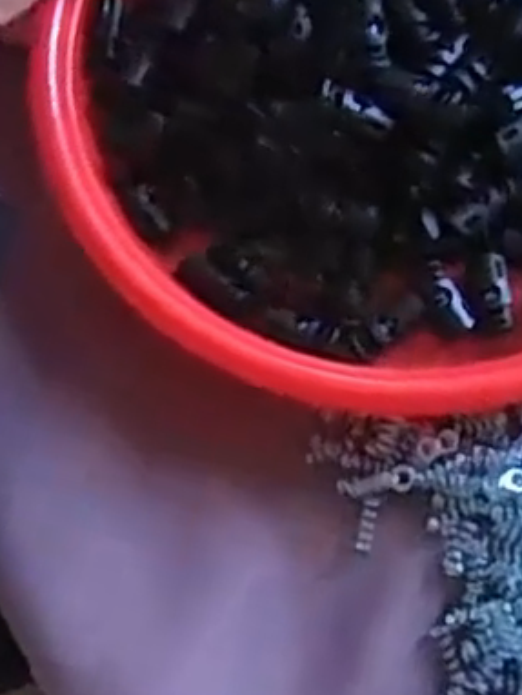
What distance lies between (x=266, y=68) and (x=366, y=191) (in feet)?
0.184

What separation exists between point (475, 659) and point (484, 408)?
3.03 inches

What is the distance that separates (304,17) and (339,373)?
0.123 m

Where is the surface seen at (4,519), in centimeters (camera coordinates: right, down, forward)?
(-8.1, 5.3, 36.6)

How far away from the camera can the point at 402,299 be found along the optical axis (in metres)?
0.378

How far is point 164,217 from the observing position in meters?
0.393

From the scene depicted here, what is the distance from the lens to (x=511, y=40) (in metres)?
0.363

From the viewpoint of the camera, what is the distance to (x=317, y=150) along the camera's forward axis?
0.374 m

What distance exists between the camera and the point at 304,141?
375 millimetres

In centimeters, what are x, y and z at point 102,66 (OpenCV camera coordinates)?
(-5.7, -10.2, 39.7)

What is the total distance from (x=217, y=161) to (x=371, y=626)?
163mm

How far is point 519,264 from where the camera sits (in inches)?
14.97

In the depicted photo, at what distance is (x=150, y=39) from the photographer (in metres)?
0.395

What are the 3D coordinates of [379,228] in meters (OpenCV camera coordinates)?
(0.040, -0.041, 0.375)

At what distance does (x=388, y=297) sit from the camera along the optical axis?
14.90 inches

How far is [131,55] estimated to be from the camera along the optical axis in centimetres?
39.6
